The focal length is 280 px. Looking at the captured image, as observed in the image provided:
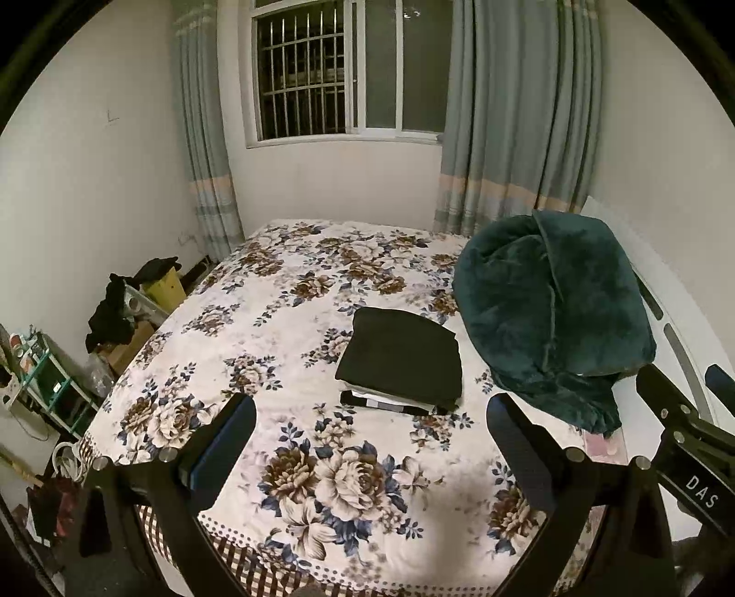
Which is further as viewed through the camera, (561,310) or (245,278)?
(245,278)

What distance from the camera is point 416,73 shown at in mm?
1142

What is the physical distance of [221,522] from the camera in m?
0.454

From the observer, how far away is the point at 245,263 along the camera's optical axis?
1261 millimetres

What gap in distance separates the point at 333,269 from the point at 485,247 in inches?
25.01

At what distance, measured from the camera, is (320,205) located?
1727mm

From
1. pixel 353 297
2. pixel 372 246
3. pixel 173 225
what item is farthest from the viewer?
pixel 173 225

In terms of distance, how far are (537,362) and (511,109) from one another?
47.52 inches

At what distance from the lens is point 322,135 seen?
148.9 centimetres

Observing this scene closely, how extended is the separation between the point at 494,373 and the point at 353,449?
1.578ft

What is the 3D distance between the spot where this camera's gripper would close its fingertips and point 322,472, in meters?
0.586

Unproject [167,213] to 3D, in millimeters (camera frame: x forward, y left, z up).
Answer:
(1572, 1467, 709)

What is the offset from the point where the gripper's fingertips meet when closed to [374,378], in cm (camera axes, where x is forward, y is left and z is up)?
(48.9, -1.1, -11.7)

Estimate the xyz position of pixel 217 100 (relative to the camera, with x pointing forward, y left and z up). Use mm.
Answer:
(1290, 1031, 1424)

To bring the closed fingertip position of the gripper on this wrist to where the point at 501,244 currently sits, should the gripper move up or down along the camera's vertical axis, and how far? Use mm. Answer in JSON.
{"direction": "up", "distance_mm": 275}

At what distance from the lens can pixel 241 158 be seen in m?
1.616

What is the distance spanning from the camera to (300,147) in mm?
1507

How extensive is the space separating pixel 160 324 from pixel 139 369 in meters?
0.806

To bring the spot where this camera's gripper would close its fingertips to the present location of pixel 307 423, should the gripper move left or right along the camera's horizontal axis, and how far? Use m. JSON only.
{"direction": "left", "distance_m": 0.164}

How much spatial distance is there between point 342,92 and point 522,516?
7.080 ft

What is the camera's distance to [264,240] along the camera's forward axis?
1426 mm

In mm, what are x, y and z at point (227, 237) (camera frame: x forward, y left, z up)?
(1929, 1099, 569)

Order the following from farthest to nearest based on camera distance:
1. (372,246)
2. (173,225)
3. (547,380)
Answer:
1. (173,225)
2. (372,246)
3. (547,380)

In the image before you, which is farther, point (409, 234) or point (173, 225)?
point (173, 225)

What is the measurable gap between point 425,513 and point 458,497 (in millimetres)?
88

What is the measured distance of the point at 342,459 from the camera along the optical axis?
24.26 inches

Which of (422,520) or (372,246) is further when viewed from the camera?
(372,246)
